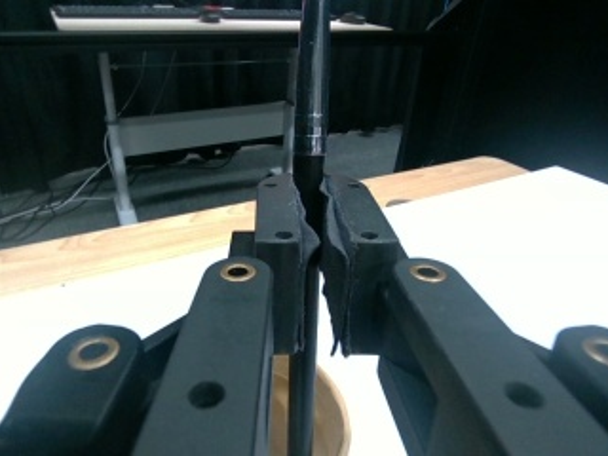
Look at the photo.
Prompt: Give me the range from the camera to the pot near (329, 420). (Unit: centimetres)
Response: 14

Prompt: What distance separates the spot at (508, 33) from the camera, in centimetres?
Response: 115

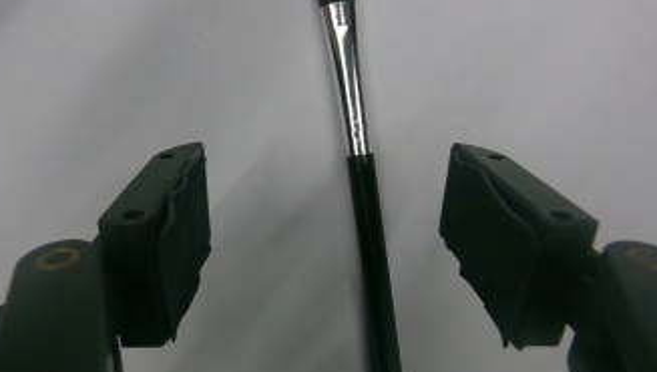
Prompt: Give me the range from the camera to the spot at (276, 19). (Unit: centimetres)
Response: 12

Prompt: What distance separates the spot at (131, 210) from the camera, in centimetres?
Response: 7

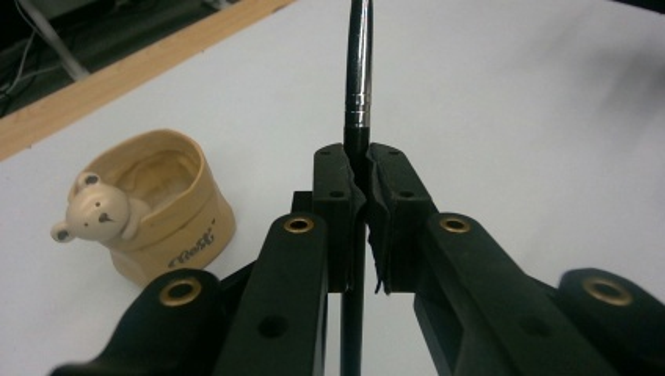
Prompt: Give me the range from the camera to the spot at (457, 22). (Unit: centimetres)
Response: 43

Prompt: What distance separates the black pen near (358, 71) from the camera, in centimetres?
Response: 8

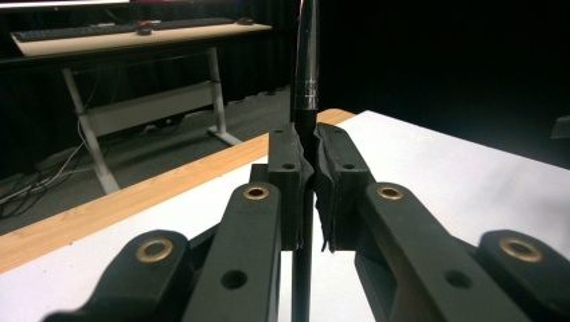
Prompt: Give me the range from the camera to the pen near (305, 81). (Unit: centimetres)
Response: 9

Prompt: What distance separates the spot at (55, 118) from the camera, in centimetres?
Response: 171

